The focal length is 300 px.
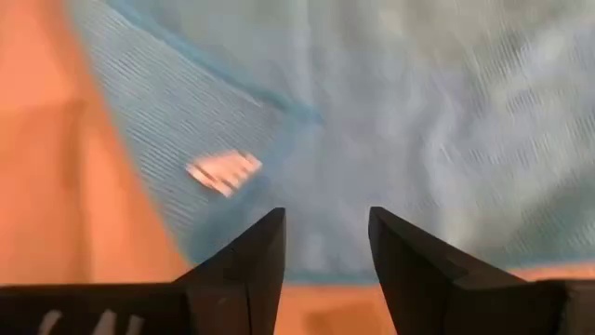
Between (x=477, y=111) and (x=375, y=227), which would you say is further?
(x=477, y=111)

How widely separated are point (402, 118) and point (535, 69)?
0.072m

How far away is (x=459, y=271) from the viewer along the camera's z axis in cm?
6.2

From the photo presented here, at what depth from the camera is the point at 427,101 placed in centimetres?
14.3

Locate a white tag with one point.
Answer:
(223, 172)

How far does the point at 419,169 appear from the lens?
0.136m

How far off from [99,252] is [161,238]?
0.027 m

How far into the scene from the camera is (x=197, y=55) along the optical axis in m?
0.150

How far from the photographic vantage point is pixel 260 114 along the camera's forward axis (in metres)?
0.143

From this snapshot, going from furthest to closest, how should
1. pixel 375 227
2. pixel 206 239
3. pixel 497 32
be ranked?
pixel 497 32
pixel 206 239
pixel 375 227

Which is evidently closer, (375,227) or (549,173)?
(375,227)

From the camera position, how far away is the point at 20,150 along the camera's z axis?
141 mm

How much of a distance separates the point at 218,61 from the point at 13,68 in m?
0.104

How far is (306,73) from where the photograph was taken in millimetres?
147

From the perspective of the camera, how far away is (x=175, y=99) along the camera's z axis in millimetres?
145

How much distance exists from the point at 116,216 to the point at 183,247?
0.111 ft

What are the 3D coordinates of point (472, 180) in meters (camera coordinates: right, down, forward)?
(0.077, 0.005, 0.134)

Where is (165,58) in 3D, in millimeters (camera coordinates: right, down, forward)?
(-68, -55, 151)
